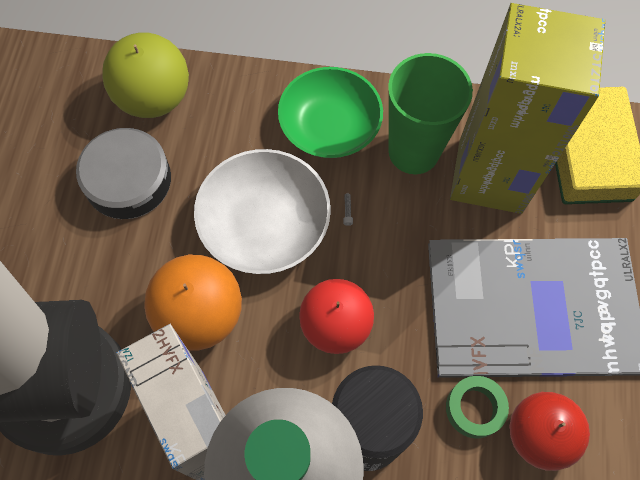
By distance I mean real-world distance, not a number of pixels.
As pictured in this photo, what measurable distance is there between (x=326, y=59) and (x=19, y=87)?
1022 mm

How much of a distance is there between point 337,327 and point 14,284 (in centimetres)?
26.1

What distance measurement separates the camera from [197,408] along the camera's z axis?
488 millimetres

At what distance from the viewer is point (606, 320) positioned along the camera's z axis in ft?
2.199

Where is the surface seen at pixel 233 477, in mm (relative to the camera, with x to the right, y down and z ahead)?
(-44, 120, 372)

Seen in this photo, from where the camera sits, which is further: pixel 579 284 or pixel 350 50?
pixel 350 50

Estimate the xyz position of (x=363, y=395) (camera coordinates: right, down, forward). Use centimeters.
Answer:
(3.1, 11.2, 53.2)

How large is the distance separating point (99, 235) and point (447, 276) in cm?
33.3

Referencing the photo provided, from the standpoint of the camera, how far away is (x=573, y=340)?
663 millimetres

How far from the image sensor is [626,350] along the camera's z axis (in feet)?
2.166

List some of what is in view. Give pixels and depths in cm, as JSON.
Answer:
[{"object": "bowl", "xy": [262, 211], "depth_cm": 71.4}, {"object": "sponge", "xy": [602, 154], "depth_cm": 70.4}]

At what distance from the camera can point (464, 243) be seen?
0.697 metres

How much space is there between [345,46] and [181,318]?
1.236 m

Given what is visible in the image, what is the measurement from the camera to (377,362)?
0.665 meters

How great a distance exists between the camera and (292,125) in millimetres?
742

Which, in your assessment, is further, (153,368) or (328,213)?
(328,213)

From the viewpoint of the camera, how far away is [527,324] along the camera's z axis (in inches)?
26.31
